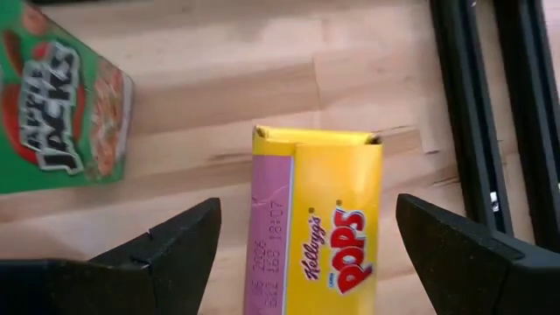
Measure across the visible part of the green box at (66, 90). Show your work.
True span ~ 7.4 cm
Opposite edges: (66, 31), (66, 186)
Apparent span = 186 - 31 = 155 px
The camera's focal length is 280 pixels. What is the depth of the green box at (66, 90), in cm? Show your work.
Depth = focal length * true span / apparent span = 280 * 7.4 / 155 = 13.4 cm
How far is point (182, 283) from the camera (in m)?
0.075
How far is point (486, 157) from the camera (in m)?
0.214
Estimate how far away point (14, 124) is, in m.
0.106
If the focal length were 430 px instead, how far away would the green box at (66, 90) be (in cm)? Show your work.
Depth = focal length * true span / apparent span = 430 * 7.4 / 155 = 20.5 cm
